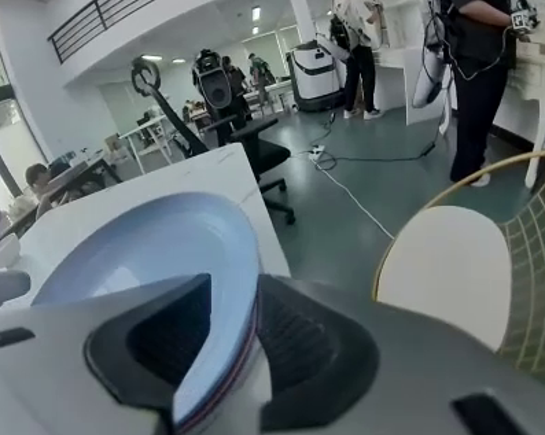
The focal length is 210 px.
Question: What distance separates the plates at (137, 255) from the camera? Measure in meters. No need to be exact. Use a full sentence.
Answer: Relative to the camera, the plates at (137, 255) sits at a depth of 0.15 m.

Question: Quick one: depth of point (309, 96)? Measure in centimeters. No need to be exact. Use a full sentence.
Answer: The range from the camera to point (309, 96) is 285 cm.

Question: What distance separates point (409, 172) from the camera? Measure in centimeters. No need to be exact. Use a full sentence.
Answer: The z-distance from the camera to point (409, 172) is 139 cm.

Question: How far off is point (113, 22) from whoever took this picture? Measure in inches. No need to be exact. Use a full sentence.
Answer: Relative to the camera, point (113, 22) sits at a depth of 85 in.

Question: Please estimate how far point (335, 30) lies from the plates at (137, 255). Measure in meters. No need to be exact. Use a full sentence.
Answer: The 3D distance between point (335, 30) and the plates at (137, 255) comes to 2.76 m.

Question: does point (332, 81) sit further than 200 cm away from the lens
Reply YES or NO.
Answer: YES

